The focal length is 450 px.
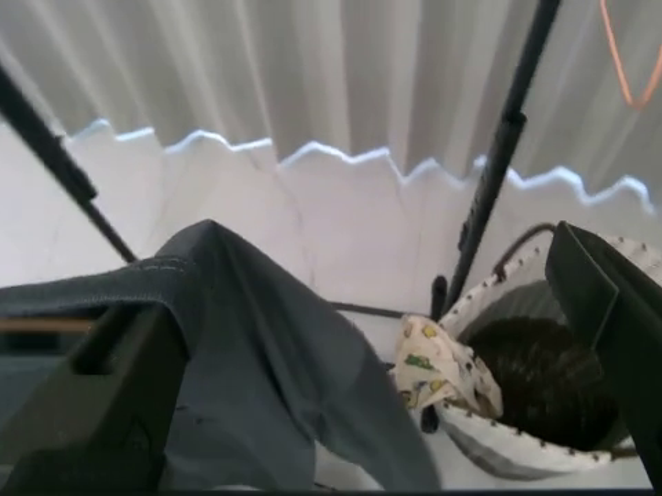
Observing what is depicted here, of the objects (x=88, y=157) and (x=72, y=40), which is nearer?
(x=72, y=40)

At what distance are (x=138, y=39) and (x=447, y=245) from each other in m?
1.032

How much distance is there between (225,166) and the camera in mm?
1482

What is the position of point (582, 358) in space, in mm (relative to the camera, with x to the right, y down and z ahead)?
(560, 247, 956)

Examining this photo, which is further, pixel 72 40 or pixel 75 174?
pixel 72 40

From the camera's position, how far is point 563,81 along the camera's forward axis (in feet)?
3.546

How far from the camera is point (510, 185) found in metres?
1.380

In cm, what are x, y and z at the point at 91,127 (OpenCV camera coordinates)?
(-84.0, -42.6, 159.5)

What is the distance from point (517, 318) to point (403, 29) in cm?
73.2

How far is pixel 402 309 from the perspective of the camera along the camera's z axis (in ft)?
3.844

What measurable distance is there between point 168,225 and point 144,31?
54.1 centimetres

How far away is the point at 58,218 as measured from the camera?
140.8 centimetres

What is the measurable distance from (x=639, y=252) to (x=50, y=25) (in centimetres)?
154.2

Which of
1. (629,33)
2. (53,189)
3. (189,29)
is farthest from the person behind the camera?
(53,189)

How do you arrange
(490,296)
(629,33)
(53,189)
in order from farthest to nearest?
(53,189) → (629,33) → (490,296)

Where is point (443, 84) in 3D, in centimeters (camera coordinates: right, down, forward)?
(29.9, -43.2, 116.2)

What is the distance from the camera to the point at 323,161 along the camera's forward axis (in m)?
1.467

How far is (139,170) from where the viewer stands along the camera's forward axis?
1495 millimetres

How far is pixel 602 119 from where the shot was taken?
3.793 ft

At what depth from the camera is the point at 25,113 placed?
692mm

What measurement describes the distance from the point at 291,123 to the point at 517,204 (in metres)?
0.745

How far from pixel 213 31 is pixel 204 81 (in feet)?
0.606

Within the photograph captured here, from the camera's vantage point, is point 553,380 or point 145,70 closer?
point 553,380
